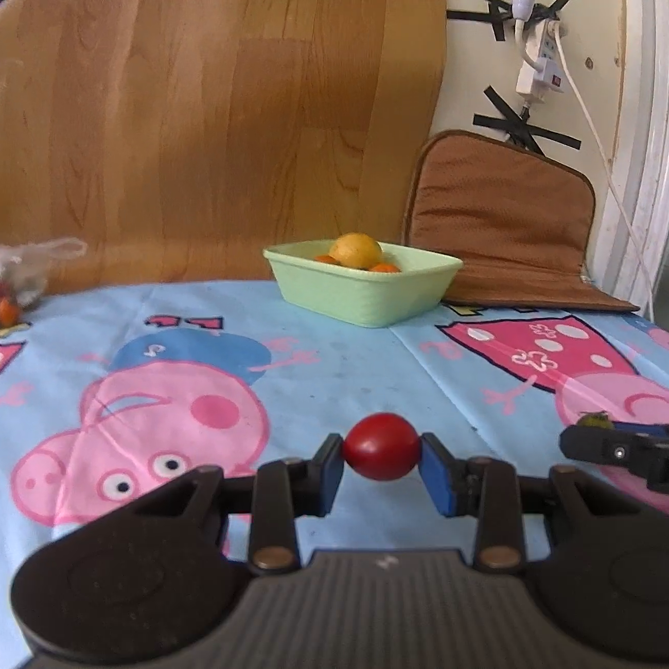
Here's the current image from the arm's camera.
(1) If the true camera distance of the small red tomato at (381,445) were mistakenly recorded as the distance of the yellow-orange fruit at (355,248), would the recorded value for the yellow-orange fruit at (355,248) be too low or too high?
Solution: Too low.
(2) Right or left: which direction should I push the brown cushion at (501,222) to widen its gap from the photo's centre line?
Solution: Right.
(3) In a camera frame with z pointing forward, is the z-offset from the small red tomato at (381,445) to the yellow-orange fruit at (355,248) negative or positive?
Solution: Positive.
